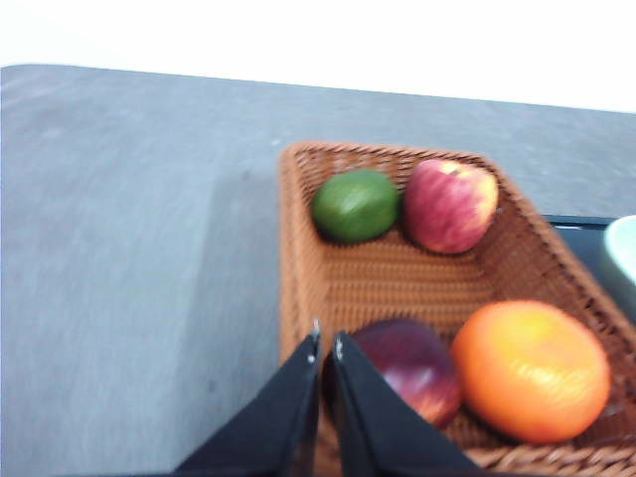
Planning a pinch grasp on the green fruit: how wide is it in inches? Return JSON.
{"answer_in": 2.7}
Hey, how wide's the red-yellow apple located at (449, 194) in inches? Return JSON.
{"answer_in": 2.7}
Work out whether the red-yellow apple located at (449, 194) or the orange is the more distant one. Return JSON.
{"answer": "red-yellow apple"}
